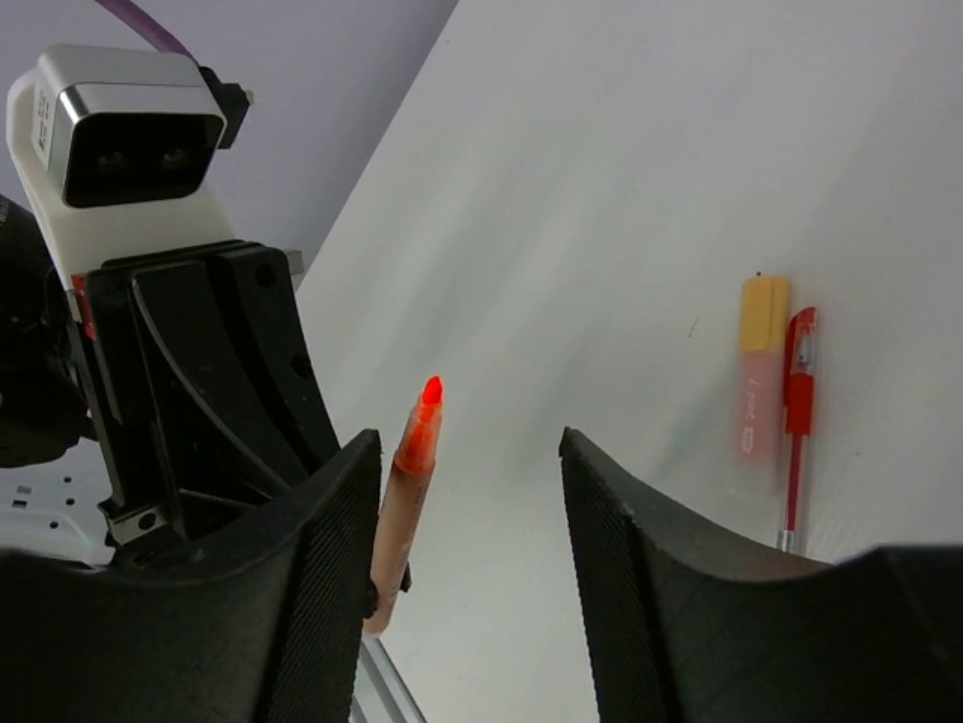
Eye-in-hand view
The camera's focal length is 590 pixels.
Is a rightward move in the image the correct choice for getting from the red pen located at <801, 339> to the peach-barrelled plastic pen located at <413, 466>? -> No.
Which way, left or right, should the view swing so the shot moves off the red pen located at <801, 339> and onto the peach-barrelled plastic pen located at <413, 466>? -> Left.
